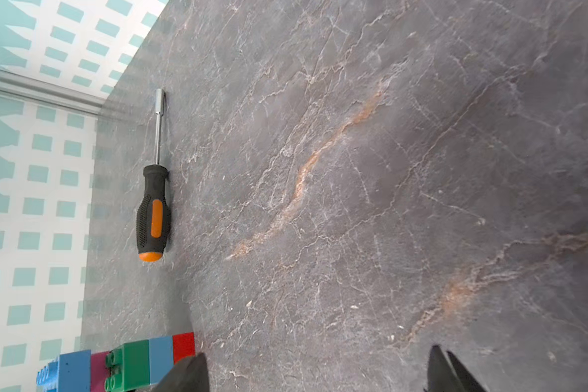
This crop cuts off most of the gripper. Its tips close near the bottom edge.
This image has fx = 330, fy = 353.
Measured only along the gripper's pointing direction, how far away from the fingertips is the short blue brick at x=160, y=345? Along the tool axis, the short blue brick at x=160, y=345 sits beyond the tool tip by 13.2 centimetres.
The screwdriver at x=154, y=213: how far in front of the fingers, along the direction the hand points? The screwdriver at x=154, y=213 lies ahead of the gripper tips, along the gripper axis, by 24.0 centimetres.
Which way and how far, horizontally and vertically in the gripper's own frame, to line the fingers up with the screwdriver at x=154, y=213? The alignment correction needed for the screwdriver at x=154, y=213 in gripper coordinates is 16.7 centimetres to the left and 8.7 centimetres down.
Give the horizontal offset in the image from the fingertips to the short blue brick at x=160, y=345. To line the gripper up with the short blue brick at x=160, y=345, it needs to move 12.7 centimetres to the left.
